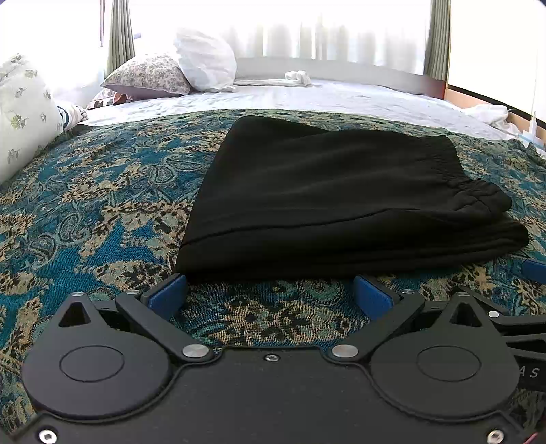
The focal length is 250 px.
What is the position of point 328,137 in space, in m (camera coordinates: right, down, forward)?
(0.070, -0.095, 0.306)

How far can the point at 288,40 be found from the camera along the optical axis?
136.8 cm

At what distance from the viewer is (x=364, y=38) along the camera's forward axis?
133.1 centimetres

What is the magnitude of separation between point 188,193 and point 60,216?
6.12 inches

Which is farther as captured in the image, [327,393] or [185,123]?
[185,123]

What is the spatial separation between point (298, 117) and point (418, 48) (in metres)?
1.590

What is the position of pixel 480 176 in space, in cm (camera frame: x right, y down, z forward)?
(35.1, -6.2, 31.8)

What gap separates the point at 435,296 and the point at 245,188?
16.7 centimetres

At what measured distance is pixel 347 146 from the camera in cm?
29.2

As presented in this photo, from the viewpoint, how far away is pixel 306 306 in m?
0.139

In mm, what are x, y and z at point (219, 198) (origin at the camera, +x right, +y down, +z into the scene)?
(-41, -11, 194)

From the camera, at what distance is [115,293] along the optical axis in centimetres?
13.7

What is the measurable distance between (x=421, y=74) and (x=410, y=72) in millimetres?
94

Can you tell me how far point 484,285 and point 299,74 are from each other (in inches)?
48.25

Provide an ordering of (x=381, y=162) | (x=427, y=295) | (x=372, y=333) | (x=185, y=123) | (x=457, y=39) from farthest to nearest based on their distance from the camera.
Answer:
(x=457, y=39)
(x=185, y=123)
(x=381, y=162)
(x=427, y=295)
(x=372, y=333)

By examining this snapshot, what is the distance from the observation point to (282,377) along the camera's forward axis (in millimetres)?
50

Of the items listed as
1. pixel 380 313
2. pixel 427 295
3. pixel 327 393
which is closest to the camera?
pixel 327 393

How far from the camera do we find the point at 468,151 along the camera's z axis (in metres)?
0.425

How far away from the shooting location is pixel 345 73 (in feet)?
4.839

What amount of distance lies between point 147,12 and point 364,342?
2016mm

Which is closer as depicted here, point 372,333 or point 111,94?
point 372,333

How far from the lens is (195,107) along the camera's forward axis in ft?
2.186
